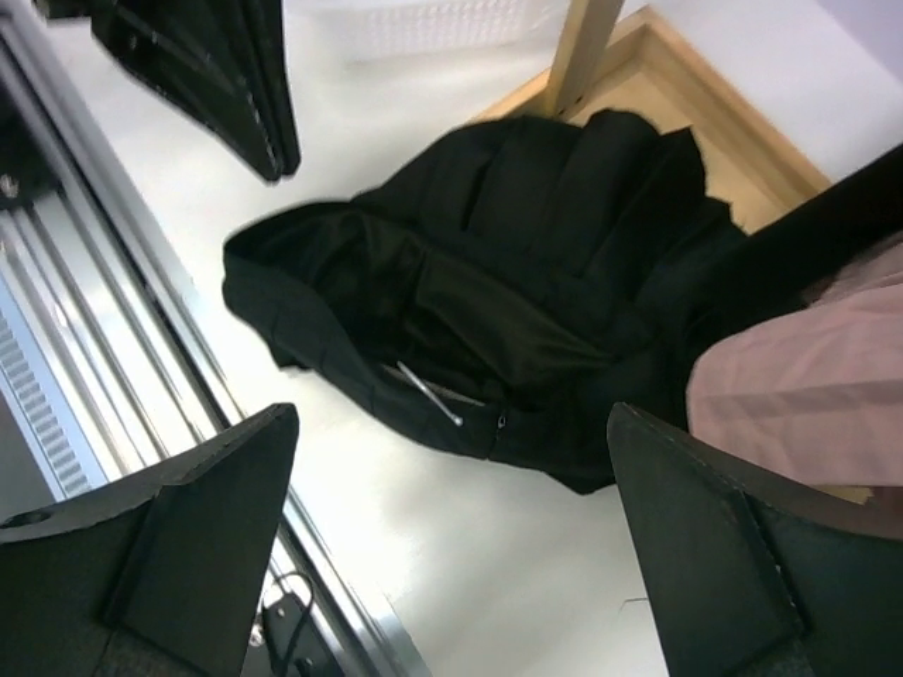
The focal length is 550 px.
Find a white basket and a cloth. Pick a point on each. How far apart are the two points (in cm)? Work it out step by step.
White basket: pixel (371, 28), depth ≈ 47.3 cm
Cloth: pixel (525, 264), depth ≈ 41.1 cm
Difference in the image plane ≈ 24.7 cm
Depth difference = 47.3 − 41.1 = 6.2 cm
Distance = √(difference in the image plane² + depth difference²) = √(24.7² + 6.2²) = 25.5 cm
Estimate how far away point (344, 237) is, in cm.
39.8
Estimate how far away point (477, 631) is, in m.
0.42
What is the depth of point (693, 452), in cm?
10.5
